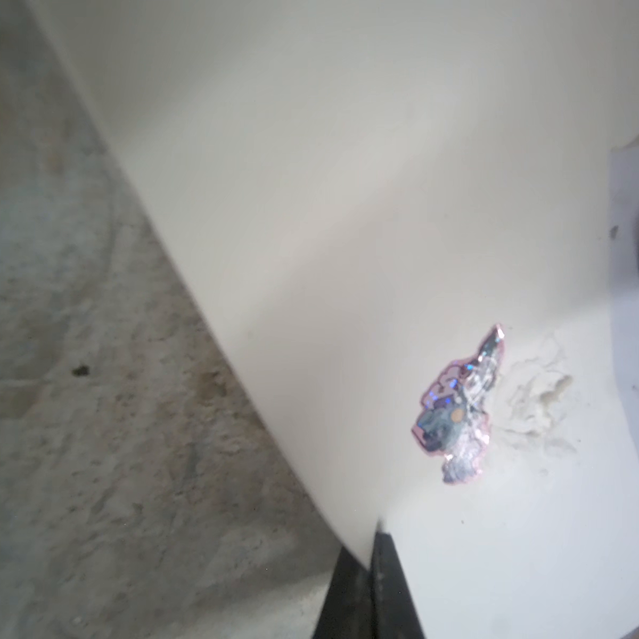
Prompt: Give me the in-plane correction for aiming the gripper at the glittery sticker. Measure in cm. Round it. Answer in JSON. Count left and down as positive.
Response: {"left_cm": -2, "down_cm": -3}

